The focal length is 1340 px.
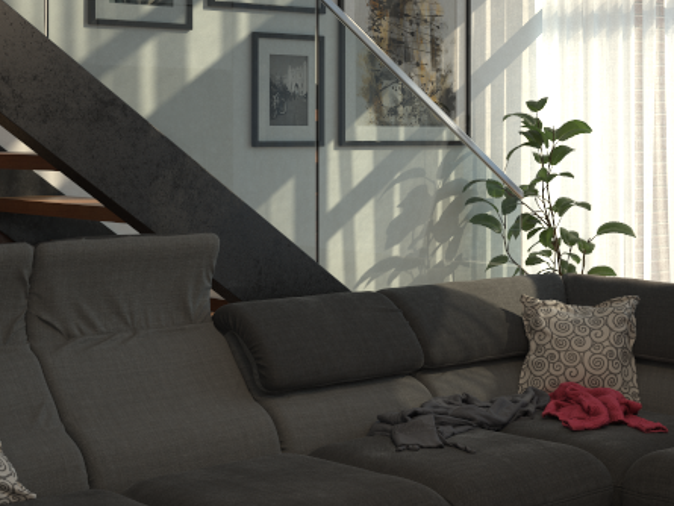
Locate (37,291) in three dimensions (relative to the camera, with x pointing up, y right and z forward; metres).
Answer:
(-0.11, -0.84, 3.72)

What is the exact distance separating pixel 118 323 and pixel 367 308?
2.83 ft

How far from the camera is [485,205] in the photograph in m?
5.15

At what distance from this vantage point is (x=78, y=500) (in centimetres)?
323

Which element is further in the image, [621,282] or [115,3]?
[621,282]

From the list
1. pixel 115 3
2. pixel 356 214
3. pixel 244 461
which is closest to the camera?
pixel 244 461

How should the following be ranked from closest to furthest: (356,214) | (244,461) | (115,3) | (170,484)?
(170,484)
(244,461)
(115,3)
(356,214)

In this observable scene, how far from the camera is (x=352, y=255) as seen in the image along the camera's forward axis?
471cm

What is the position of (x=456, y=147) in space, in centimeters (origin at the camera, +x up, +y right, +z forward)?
(39, 44, 503)

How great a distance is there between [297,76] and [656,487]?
1730 mm

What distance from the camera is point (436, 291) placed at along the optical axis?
183 inches

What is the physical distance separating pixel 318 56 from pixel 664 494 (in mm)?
1799

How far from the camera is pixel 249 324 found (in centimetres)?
404

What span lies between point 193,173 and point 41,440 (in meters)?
1.06

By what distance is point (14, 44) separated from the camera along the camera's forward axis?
12.3 ft

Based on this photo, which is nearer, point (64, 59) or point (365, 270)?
point (64, 59)

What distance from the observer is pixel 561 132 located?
6589 mm

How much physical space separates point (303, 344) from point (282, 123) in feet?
2.64

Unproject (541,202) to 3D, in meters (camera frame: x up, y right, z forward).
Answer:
(0.27, 1.07, 7.17)

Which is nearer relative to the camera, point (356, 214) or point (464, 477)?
point (464, 477)

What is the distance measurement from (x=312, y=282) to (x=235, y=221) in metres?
0.39

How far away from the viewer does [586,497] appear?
12.3 feet

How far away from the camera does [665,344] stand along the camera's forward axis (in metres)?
4.58
